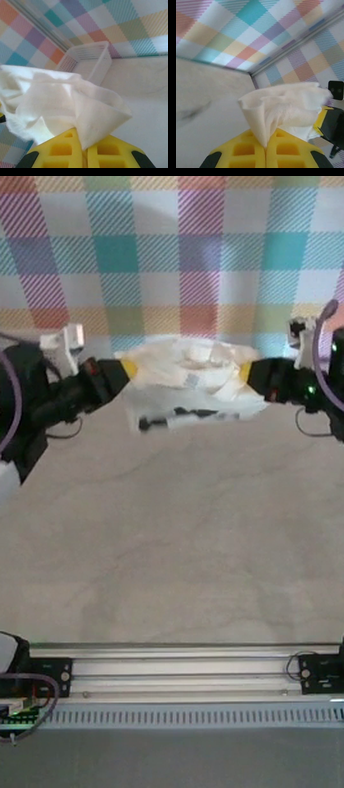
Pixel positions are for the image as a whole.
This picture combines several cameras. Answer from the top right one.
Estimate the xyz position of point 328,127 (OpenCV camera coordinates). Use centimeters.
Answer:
(12.7, 8.1, 24.8)

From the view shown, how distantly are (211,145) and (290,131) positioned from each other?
16.24 inches

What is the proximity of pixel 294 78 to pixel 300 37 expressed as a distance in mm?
236

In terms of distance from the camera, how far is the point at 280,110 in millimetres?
95

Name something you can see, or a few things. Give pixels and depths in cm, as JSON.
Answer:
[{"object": "t-shirt", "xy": [287, 105], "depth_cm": 10.1}]

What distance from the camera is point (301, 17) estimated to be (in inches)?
24.08

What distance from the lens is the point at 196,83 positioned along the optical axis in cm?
52.2

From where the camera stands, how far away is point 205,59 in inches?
24.14

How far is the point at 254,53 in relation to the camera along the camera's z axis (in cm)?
74.0

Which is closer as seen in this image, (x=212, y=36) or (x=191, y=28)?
(x=191, y=28)

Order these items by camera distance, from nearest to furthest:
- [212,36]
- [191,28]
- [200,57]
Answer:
[191,28] < [212,36] < [200,57]

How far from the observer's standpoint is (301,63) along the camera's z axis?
0.784 meters

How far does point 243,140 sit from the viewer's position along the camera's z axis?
0.074m

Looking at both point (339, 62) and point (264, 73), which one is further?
point (264, 73)

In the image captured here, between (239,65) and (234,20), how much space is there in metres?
0.325

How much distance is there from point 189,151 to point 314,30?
2.501ft

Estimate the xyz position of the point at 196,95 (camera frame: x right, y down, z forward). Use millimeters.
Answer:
(-225, 43, 494)

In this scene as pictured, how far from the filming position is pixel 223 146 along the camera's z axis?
6.9 cm
